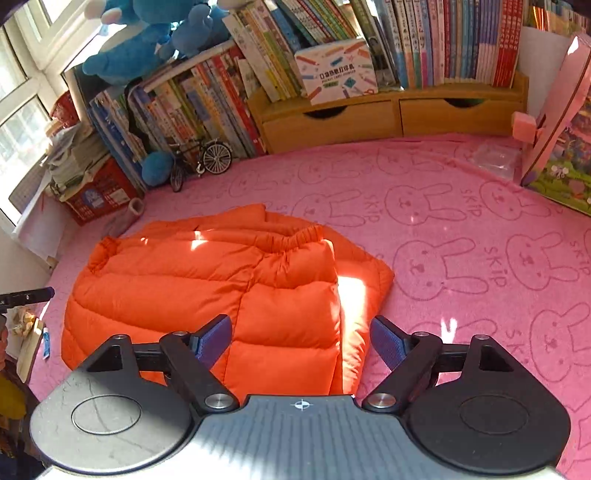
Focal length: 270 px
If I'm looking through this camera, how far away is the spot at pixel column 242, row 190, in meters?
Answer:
approximately 0.473 m
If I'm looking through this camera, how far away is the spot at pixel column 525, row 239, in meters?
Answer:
approximately 0.252 m
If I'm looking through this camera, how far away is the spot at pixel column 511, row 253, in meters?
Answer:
approximately 0.250 m
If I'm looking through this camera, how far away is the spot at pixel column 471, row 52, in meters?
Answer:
approximately 0.302 m
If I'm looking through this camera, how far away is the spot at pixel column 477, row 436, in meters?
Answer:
approximately 0.039 m
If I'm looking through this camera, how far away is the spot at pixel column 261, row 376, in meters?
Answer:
approximately 0.186 m
